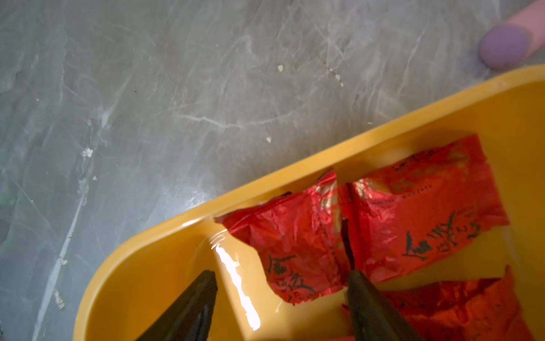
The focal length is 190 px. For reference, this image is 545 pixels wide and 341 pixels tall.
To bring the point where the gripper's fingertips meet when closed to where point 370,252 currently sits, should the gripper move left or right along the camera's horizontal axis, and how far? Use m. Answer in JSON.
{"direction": "right", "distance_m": 0.049}

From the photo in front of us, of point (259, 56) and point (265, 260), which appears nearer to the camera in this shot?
point (265, 260)

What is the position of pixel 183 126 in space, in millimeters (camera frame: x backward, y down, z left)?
(-147, -32, 72)

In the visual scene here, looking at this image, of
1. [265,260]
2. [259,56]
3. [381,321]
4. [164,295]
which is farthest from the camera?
[259,56]

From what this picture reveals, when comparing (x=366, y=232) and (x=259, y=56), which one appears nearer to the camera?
(x=366, y=232)

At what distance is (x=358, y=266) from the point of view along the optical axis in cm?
10.1

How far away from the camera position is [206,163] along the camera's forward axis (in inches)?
5.71

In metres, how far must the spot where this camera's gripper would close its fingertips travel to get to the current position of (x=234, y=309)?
0.068

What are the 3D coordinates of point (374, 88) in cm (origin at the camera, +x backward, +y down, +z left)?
(-13.7, -5.5, -6.9)

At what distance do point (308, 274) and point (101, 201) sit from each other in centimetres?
16.7

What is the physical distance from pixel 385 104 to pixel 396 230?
83 millimetres

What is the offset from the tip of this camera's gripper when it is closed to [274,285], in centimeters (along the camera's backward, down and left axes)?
(-0.3, 0.4, 0.2)

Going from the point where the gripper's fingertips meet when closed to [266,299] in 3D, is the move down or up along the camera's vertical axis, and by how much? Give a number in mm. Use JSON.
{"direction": "down", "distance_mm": 34}

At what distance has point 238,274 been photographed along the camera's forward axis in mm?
138

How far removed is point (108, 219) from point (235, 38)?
16.4cm

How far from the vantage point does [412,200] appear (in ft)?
0.319

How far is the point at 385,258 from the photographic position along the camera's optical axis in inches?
3.97

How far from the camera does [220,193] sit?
143mm

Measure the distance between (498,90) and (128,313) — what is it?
0.190 m

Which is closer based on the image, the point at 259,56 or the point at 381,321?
the point at 381,321

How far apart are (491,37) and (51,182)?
13.01 inches

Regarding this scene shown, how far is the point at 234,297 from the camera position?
13.8cm

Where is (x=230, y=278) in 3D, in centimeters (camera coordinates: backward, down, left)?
(-13.9, 7.2, 3.4)

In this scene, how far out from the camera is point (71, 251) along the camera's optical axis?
0.501ft

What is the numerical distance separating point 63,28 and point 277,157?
8.00 inches

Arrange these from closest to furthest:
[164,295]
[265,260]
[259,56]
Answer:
[265,260] → [164,295] → [259,56]

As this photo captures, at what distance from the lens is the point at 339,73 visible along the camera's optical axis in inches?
5.46
